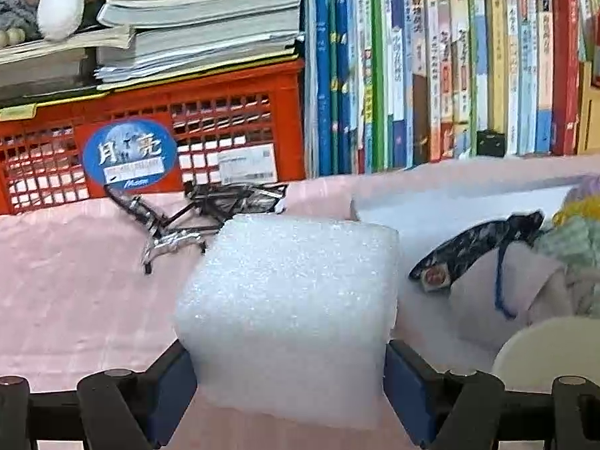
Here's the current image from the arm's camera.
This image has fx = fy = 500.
In photo terms, if a rope tied to the red crate at x=31, y=168 is pulled rightwards, does the red crate at x=31, y=168 move away from the centre or toward the centre?
A) away from the centre B) toward the centre
B
Taking x to grow rightward, would the offset dx = x_object - x_centre for the red crate at x=31, y=168 be negative or positive?
A) positive B) negative
B
